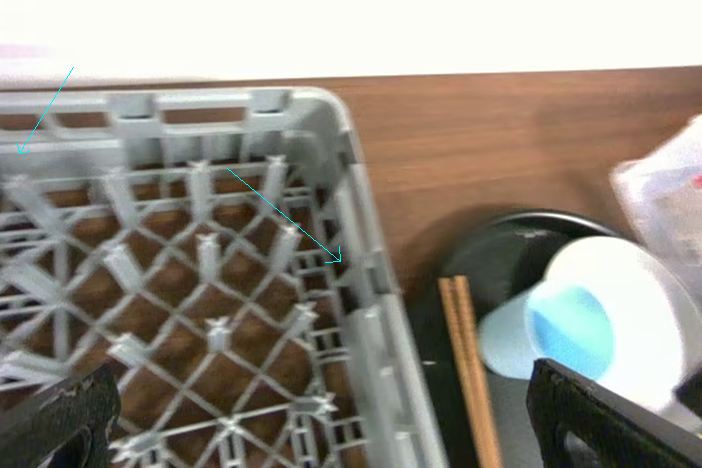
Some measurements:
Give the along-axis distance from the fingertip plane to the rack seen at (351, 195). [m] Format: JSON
{"estimate_m": 0.213}

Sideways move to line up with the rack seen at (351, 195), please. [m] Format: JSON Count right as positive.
{"right_m": 0.019}

